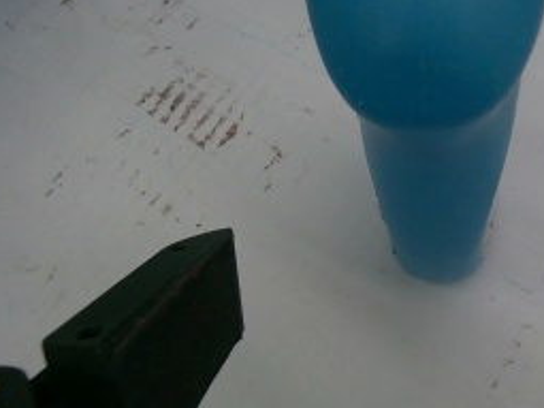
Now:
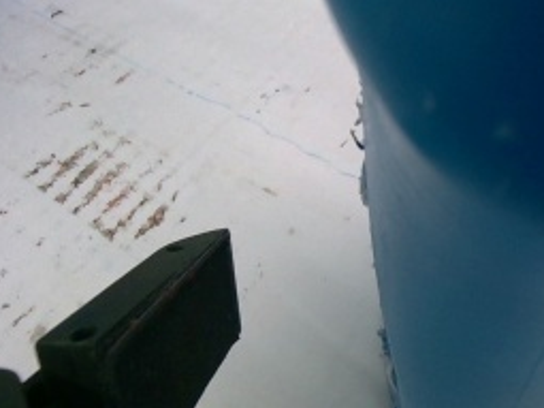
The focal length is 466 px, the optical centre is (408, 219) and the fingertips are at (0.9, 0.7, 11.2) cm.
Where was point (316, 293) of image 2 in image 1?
[344, 182]
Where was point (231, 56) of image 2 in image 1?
[272, 2]
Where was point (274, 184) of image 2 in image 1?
[311, 106]
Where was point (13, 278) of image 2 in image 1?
[144, 175]
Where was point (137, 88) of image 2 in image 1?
[204, 32]
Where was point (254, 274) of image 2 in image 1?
[301, 169]
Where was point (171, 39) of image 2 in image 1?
out of view
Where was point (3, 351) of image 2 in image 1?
[147, 221]
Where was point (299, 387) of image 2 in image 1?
[335, 240]
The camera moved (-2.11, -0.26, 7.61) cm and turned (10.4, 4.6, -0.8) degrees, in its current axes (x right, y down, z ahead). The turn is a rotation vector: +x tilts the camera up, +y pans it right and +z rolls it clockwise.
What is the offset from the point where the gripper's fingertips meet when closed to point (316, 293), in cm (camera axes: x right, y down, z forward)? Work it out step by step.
Match in image 1: (344, 182)
Lens distortion: small
Without the rotation = (344, 182) rotated by (-10.4, -4.6, 0.8) degrees = (305, 266)
Disparity in y = 266 - 293 = -27 px
Pixels from centre = 266 - 219 = 47 px
Depth = (focal length * move down - pixels from centre * move ahead) / disparity = (466 * (-0.26) - 47 * 7.61) / (-27) = (-121.16 - 357.67) / (-27) = -478.83 / (-27) = 17.7 cm
Right of the camera = (x - centre x) * depth / focal length = (316 - 408) * 17.7 / 466 = -3.5 cm
Down from the camera = (y - centre y) * depth / focal length = (293 - 219) * 17.7 / 466 = 2.8 cm
From the fingertips = (right, down, depth) - fingertips = (-3.5, 2.8, 17.7) - (0.9, 0.7, 11.2) = (-4.4, 2.1, 6.5) cm
Between the fingers? no
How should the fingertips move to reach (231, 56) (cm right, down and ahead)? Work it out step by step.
Match in image 1: (272, 2)
Lens distortion: small
Without the rotation = (272, 2) rotated by (-10.4, -4.6, 0.8) degrees = (243, 92)
Disparity in y = 92 - 56 = 36 px
Pixels from centre = 92 - 219 = -127 px
Depth = (focal length * move down - pixels from centre * move ahead) / disparity = (466 * (-0.26) - (-127) * 7.61) / 36 = (-121.16 - (-966.47)) / 36 = 845.31 / 36 = 23.5 cm
Right of the camera = (x - centre x) * depth / focal length = (231 - 408) * 23.5 / 466 = -8.9 cm
Down from the camera = (y - centre y) * depth / focal length = (56 - 219) * 23.5 / 466 = -8.2 cm
From the fingertips = (right, down, depth) - fingertips = (-8.9, -8.2, 23.5) - (0.9, 0.7, 11.2) = (-9.8, -8.9, 12.3) cm
Between the fingers? no
